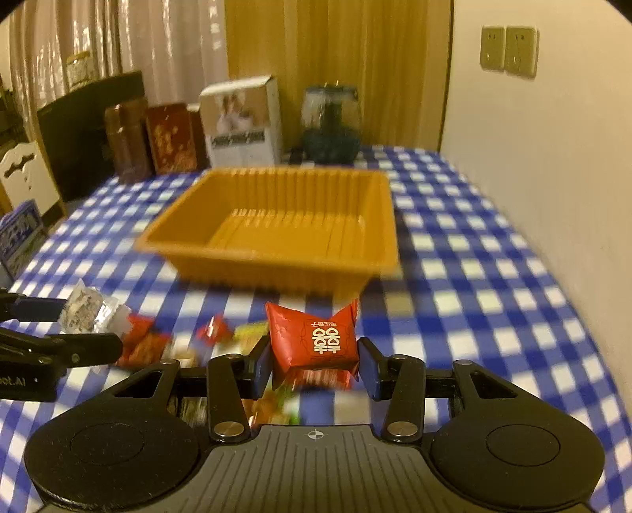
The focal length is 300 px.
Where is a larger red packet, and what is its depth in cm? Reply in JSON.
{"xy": [303, 341], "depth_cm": 12.9}
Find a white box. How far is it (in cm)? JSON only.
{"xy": [240, 113], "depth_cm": 47.5}
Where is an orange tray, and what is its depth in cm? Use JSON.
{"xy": [279, 229], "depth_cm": 40.3}
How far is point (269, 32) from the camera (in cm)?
47.1
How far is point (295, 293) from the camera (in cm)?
30.8
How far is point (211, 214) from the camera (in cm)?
40.7
